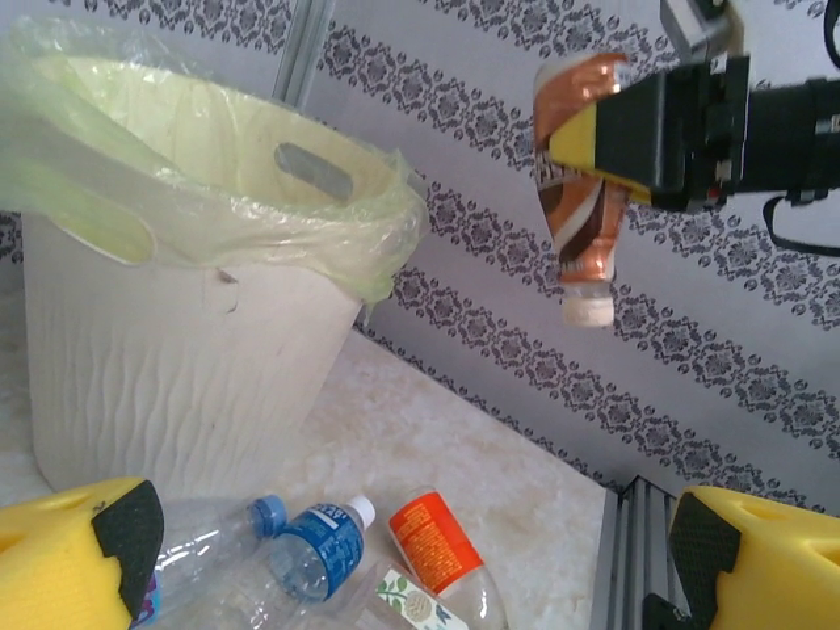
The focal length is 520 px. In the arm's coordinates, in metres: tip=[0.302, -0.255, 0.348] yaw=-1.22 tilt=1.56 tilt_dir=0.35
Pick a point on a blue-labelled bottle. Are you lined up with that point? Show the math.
Blue-labelled bottle: pixel (315, 551)
Going straight down, the gripper lands: below the picture
Offset right in the picture ≈ 0.027 m
Offset up in the picture ≈ 0.196 m
Picture right, in the arm's axes = (cos(yaw), sin(yaw)) = (cos(-1.22), sin(-1.22)) = (0.344, -0.939)
Picture up, in the arm's axes = (-sin(yaw), cos(yaw)) = (0.939, 0.344)
Move = offset right * picture right + offset up * picture up = 0.027 * (0.344, -0.939) + 0.196 * (0.939, 0.344) = (0.193, 0.042) m
New position = tip + move = (0.302, -0.255) + (0.193, 0.042) = (0.495, -0.213) m
Distance to move = sqrt(0.193^2 + 0.042^2) = 0.198 m
Lined up (within 0.02 m)? 0.198 >= 0.02, so no
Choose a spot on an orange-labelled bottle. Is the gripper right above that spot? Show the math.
Orange-labelled bottle: pixel (433, 538)
Going straight down, the gripper lands: below the picture
Offset right in the picture ≈ 0.123 m
Offset up in the picture ≈ 0.238 m
Picture right, in the arm's axes = (cos(yaw), sin(yaw)) = (cos(-1.22), sin(-1.22)) = (0.344, -0.939)
Picture up, in the arm's axes = (-sin(yaw), cos(yaw)) = (0.939, 0.344)
Move = offset right * picture right + offset up * picture up = 0.123 * (0.344, -0.939) + 0.238 * (0.939, 0.344) = (0.266, -0.034) m
New position = tip + move = (0.302, -0.255) + (0.266, -0.034) = (0.568, -0.289) m
Distance to move = sqrt(0.266^2 + (-0.034)^2) = 0.268 m
Lined up (within 0.02 m)? 0.268 >= 0.02, so no
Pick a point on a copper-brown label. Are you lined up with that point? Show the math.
Copper-brown label: pixel (576, 208)
Going straight down, the gripper lands: below the picture
Offset right in the picture ≈ 0.093 m
Offset up in the picture ≈ 0.242 m
Picture right, in the arm's axes = (cos(yaw), sin(yaw)) = (cos(-1.22), sin(-1.22)) = (0.344, -0.939)
Picture up, in the arm's axes = (-sin(yaw), cos(yaw)) = (0.939, 0.344)
Move = offset right * picture right + offset up * picture up = 0.093 * (0.344, -0.939) + 0.242 * (0.939, 0.344) = (0.259, -0.004) m
New position = tip + move = (0.302, -0.255) + (0.259, -0.004) = (0.561, -0.259) m
Distance to move = sqrt(0.259^2 + (-0.004)^2) = 0.259 m
Lined up (within 0.02 m)? 0.259 >= 0.02, so no
